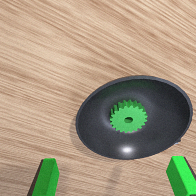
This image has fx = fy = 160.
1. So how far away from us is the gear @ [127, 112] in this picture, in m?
I'd say 0.188 meters.
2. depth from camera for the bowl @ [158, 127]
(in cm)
Roughly 20.9 centimeters.
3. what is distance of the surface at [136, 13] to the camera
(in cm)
That's 14.0 centimeters.
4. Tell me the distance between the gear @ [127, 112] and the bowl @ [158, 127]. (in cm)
Looks like 5.6 centimeters.
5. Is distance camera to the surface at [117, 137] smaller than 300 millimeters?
yes
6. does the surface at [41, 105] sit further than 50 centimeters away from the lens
no
